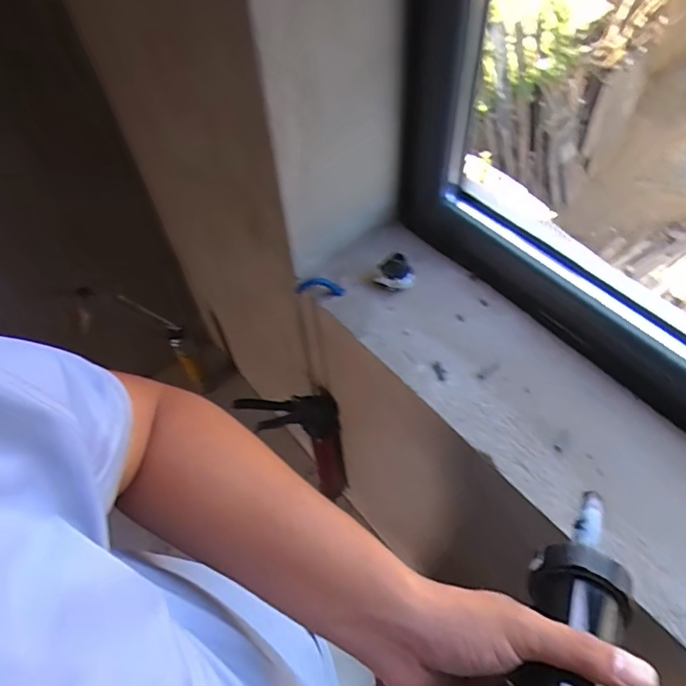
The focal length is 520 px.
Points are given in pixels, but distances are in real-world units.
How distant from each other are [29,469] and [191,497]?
0.530 ft

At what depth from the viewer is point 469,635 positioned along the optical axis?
0.300 m

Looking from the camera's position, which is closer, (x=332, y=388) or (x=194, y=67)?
(x=194, y=67)

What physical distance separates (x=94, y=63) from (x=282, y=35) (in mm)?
452

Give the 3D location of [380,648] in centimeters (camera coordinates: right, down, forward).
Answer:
(2.3, 18.4, 31.6)

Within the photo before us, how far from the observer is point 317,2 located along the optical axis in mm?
561

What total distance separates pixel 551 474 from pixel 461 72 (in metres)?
0.541

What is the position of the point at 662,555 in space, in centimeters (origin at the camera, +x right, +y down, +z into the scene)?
(35.7, 23.8, 58.6)

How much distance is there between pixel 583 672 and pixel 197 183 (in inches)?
42.41

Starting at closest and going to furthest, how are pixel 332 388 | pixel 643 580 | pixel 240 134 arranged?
pixel 643 580 < pixel 240 134 < pixel 332 388

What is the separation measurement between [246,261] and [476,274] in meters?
0.721

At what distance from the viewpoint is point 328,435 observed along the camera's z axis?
1.127 metres

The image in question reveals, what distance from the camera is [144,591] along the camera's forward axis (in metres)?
0.216

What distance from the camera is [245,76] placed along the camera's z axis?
715mm

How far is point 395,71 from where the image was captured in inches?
27.03

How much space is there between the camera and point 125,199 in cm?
124.8

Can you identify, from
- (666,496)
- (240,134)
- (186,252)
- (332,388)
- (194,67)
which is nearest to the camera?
(666,496)

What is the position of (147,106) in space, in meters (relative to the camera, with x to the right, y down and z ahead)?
(-0.336, -0.407, 0.902)

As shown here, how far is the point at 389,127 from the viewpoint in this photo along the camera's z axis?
29.43 inches

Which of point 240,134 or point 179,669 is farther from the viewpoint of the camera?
point 240,134

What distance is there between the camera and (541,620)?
300 mm

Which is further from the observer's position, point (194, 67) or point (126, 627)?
point (194, 67)

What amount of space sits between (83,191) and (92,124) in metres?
0.228
